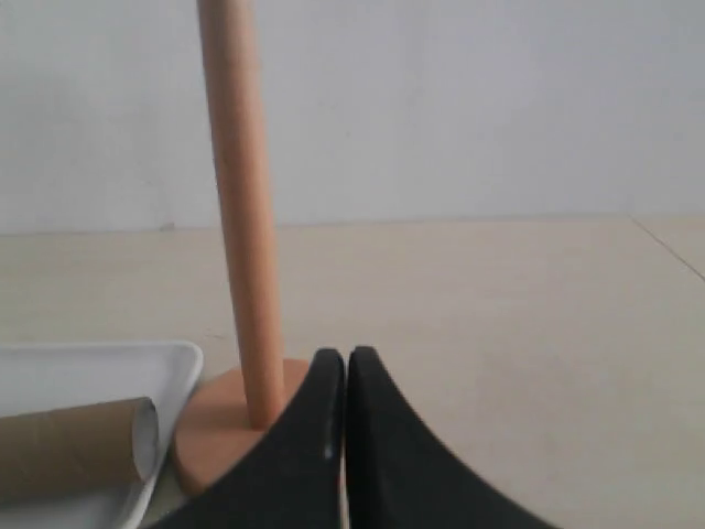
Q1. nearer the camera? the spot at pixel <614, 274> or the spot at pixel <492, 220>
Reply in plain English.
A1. The spot at pixel <614, 274> is nearer.

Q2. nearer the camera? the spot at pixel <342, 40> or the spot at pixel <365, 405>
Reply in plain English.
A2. The spot at pixel <365, 405> is nearer.

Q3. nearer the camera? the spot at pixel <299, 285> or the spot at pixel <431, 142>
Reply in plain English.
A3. The spot at pixel <299, 285> is nearer.

